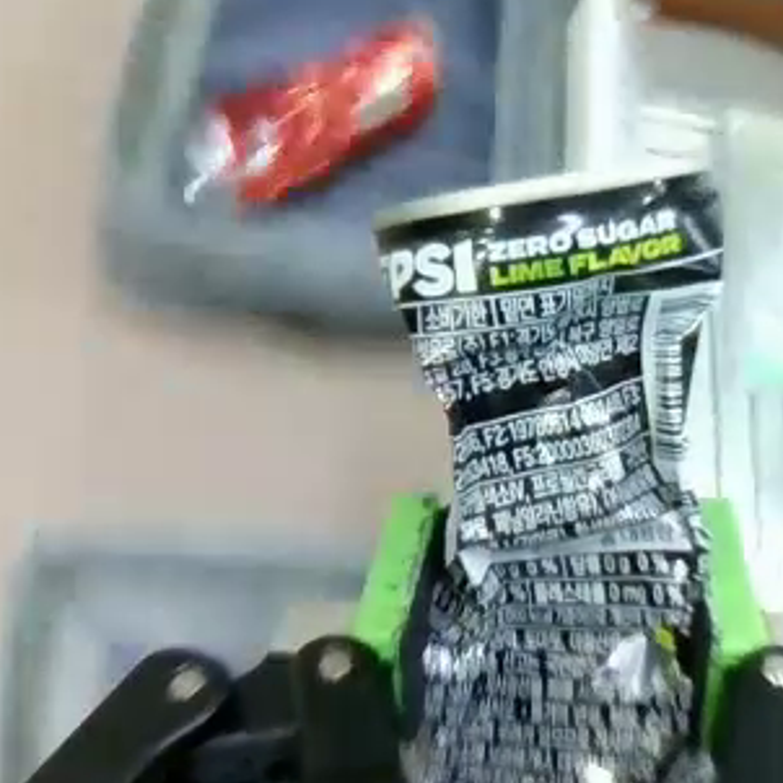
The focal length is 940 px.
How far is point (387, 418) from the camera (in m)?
0.450
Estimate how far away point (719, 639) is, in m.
0.114
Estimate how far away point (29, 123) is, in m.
0.455
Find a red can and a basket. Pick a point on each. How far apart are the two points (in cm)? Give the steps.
Red can: pixel (317, 117), depth ≈ 44.4 cm
Basket: pixel (177, 79), depth ≈ 46.3 cm
Offset across the image ≈ 8.5 cm
Depth offset = 46.3 - 44.4 = 1.9 cm
Straight-line distance = √(offset across the image² + depth offset²) = √(8.5² + 1.9²) = 8.7 cm
